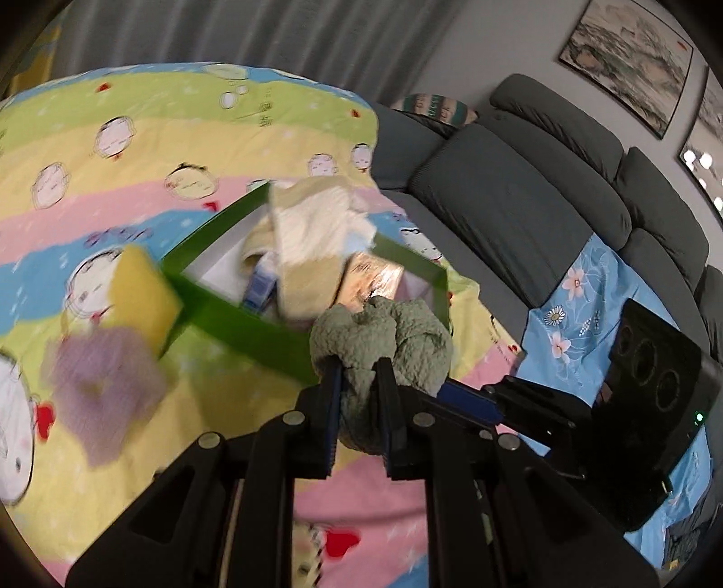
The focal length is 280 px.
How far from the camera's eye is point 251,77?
412 mm

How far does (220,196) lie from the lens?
37.7cm

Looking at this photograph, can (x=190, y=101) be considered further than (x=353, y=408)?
Yes

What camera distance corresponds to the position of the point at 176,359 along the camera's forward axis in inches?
7.98

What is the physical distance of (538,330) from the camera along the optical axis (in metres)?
0.583

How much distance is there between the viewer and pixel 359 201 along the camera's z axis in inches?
13.42

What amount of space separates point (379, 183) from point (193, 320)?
697mm

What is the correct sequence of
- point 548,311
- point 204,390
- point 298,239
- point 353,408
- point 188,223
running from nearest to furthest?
1. point 353,408
2. point 204,390
3. point 298,239
4. point 188,223
5. point 548,311

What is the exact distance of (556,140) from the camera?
680 mm

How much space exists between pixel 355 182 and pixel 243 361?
0.531 metres

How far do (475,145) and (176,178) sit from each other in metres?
0.824

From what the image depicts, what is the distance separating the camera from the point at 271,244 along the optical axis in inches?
9.36

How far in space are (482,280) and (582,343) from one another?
378 millimetres

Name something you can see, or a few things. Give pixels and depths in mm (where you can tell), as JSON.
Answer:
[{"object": "yellow sponge", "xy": [140, 294], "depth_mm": 163}, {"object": "blue floral cover", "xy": [588, 308], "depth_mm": 580}, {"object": "grey sofa", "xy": [520, 195], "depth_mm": 676}, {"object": "purple mesh cloth", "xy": [100, 389]}, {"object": "green box", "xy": [235, 317], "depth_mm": 198}, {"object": "striped cartoon blanket", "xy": [136, 149]}]

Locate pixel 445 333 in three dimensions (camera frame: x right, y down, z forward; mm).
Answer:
(42, 19, 136)

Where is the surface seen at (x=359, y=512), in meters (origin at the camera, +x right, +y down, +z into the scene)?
(-0.003, 0.176, 0.176)

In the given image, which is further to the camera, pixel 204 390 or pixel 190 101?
pixel 190 101

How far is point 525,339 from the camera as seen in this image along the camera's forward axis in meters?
0.517
